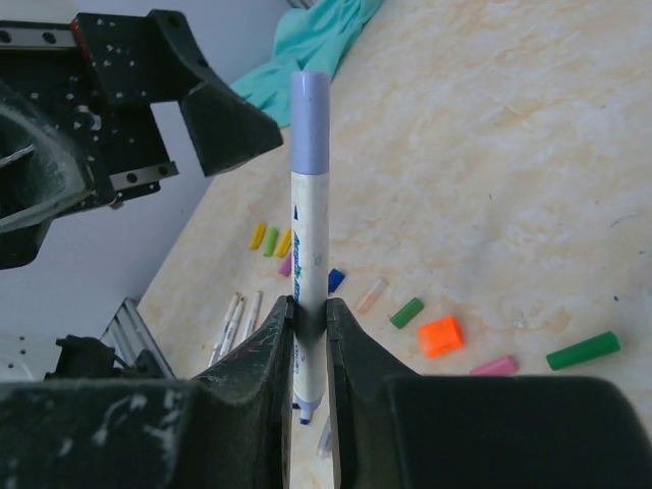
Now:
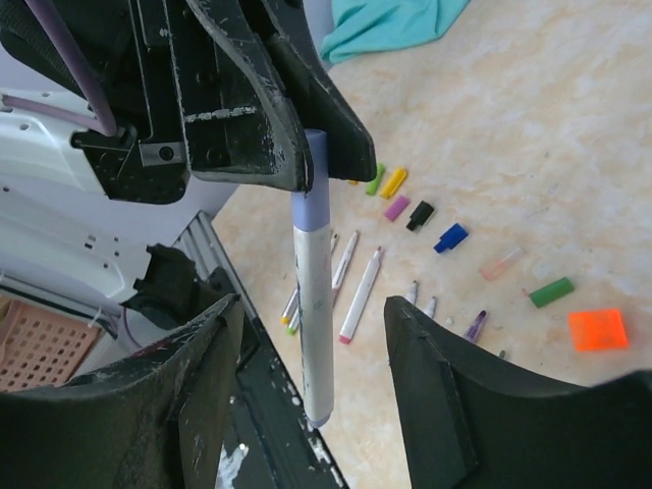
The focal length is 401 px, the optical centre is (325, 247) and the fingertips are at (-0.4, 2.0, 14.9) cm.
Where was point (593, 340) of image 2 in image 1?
[437, 346]
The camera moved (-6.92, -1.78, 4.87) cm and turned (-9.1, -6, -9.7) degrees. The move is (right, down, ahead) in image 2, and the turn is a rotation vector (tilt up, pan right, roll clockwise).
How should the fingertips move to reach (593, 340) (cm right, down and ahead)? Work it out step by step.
Same point in image 1: (437, 346)
Lens distortion: small
With the camera's turn undone = (437, 346) rotated by (9.1, 6, 9.7) degrees = (466, 304)
Shift in x = 466 - 593 = -127 px
Pixels from centre = 466 - 325 = 141 px
Depth = (focal length × move right - pixels from centre × move ahead) / shift = (401 × (-6.92) - 141 × 4.87) / (-127) = (-2774.92 - 686.67) / (-127) = -3461.59 / (-127) = 27.3 cm
Right of the camera ≈ 18.5 cm
Down from the camera ≈ 6.4 cm
Offset = (right, down, depth) - fingertips = (18.5, 6.4, 27.3) - (-0.4, 2.0, 14.9) = (18.9, 4.4, 12.4) cm
Between the fingers? no
